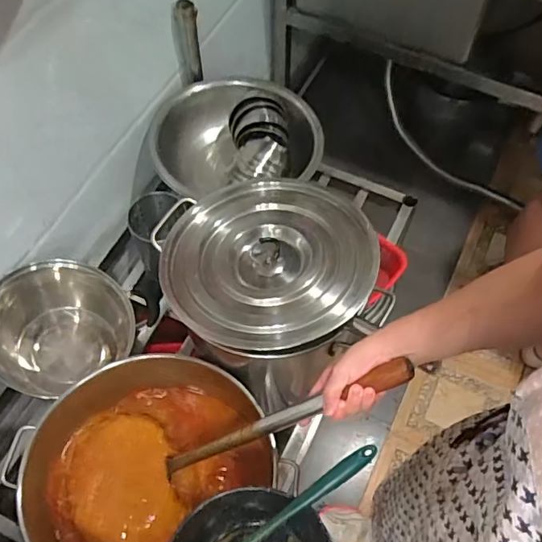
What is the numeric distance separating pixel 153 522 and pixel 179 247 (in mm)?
406

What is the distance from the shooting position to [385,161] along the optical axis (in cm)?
167.7

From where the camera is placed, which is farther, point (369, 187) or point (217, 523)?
point (369, 187)

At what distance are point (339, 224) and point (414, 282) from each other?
825 millimetres

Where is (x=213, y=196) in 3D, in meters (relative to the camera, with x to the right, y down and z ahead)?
(-0.088, -0.103, 0.819)

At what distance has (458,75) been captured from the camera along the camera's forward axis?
132.0 centimetres

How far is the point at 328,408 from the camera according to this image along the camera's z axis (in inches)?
22.35

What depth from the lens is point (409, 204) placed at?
1184 mm

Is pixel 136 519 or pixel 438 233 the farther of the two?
pixel 438 233

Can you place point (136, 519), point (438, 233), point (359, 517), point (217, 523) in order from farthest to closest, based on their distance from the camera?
point (438, 233)
point (359, 517)
point (136, 519)
point (217, 523)

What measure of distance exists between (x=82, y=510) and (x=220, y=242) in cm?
44.4

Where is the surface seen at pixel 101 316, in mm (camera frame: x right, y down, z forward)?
(-338, 103, 1022)

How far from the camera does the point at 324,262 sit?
73.4 centimetres

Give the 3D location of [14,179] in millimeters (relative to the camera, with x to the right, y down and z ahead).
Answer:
(-463, -151, 978)

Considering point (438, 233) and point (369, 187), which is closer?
point (369, 187)

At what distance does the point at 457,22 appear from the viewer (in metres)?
1.214

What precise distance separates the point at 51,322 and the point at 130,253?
0.910ft

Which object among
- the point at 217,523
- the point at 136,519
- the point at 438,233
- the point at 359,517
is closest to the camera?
the point at 217,523

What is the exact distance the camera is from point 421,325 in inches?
20.98

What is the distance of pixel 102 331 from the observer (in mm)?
1015

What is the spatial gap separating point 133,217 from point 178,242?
0.335m

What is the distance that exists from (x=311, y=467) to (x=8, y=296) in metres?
0.835

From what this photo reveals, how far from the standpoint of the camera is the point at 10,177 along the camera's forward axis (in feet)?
3.169
